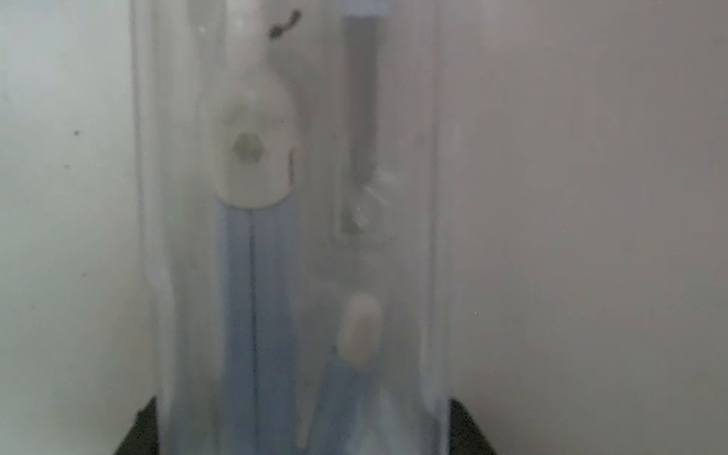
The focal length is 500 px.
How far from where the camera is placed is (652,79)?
3.38 inches

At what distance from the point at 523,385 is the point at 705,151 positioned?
51 millimetres

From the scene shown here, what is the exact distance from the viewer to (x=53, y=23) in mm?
69

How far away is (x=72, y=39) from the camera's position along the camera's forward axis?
2.77 inches

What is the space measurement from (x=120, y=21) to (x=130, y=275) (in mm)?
40

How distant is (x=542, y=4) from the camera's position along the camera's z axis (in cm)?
8.3

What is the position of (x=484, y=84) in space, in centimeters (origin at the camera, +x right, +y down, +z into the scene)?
(2.0, -2.3, 8.6)

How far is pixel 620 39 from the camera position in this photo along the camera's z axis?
0.084 m

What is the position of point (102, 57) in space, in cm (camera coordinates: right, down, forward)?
(-4.2, -2.5, 7.2)

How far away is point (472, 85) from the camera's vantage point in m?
0.085

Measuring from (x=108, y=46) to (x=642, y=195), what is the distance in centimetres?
9.3

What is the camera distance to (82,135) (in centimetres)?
7.5

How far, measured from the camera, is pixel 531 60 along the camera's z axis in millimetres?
86

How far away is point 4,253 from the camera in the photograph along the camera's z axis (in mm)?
80

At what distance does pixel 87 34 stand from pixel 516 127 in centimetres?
7.4

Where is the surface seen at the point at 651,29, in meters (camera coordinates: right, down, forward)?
(0.047, -0.031, 0.084)

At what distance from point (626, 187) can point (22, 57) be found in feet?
0.337

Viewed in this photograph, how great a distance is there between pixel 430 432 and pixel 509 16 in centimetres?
6.8

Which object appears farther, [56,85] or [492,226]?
[492,226]
